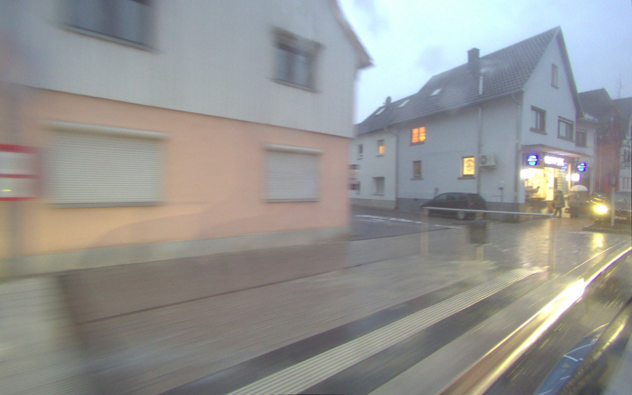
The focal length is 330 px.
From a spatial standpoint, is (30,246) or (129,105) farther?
(129,105)

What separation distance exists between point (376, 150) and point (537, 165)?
469 inches

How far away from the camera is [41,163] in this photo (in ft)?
16.5

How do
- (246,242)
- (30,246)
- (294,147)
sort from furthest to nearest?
1. (294,147)
2. (246,242)
3. (30,246)

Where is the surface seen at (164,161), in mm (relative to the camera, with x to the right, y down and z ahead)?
(-2776, -591, 6169)

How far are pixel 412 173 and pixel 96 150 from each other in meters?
21.5

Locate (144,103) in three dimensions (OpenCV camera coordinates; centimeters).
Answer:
(-302, -156, 590)

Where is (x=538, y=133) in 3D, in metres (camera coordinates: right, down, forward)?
(12.16, -3.12, 17.54)

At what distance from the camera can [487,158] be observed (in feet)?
58.8

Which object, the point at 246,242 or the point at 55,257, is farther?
the point at 246,242

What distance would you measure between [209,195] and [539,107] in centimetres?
1873

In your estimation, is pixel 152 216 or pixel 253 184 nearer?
pixel 152 216

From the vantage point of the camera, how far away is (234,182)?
712 cm

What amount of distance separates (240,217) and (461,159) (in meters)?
16.9

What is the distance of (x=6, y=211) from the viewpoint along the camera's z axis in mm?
4528

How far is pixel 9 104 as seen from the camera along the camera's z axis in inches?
188

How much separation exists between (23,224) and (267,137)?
458cm

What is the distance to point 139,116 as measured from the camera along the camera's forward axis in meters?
5.87

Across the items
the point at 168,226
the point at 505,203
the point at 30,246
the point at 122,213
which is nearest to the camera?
the point at 30,246

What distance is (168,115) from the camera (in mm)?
6167

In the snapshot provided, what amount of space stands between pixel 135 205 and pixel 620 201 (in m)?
19.8

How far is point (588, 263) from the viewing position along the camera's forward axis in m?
7.09

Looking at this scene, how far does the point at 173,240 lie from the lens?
6269mm
